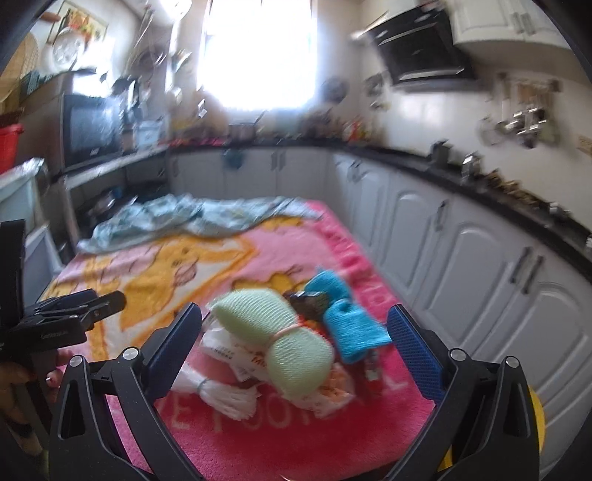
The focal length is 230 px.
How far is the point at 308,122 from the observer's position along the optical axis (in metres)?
2.04

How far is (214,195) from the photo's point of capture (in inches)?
65.87

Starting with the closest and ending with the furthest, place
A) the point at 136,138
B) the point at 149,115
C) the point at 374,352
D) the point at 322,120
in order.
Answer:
the point at 374,352, the point at 136,138, the point at 149,115, the point at 322,120

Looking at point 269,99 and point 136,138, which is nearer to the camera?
point 136,138

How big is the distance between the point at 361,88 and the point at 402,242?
193.6 centimetres

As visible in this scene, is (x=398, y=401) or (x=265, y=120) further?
(x=265, y=120)

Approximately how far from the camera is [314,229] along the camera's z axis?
2.099ft

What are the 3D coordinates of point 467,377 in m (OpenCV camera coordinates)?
(0.060, 0.046, 0.050)

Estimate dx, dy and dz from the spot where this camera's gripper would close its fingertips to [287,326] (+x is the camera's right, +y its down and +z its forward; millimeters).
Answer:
(-8, 45, 83)

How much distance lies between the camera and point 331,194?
5.972 feet

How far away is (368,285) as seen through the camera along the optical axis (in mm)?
429

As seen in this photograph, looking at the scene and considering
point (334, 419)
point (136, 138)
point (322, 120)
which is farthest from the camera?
point (322, 120)

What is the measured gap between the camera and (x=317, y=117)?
203.1cm

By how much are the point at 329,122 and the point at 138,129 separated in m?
1.77

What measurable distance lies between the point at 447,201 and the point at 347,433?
84.7 centimetres

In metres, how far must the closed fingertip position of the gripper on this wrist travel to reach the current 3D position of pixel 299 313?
0.20

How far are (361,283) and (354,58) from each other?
259.5 centimetres

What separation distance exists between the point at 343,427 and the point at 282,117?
2.34 metres

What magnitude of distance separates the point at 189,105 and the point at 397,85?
1.85 meters

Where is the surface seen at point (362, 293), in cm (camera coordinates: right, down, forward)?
(12.7, 9.5, 40.6)

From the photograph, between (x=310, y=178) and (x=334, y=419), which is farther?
(x=310, y=178)

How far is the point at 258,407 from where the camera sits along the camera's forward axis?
21.2 centimetres

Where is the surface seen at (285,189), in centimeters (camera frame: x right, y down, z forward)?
(-7.5, -43.7, 180.5)

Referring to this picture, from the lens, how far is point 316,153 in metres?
1.74

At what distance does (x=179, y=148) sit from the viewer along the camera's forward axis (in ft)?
4.76

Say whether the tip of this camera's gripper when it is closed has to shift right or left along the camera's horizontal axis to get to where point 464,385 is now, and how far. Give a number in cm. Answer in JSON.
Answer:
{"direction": "right", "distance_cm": 5.5}

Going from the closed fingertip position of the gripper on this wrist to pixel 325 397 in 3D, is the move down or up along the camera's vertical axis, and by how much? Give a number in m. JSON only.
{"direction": "down", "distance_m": 0.114}
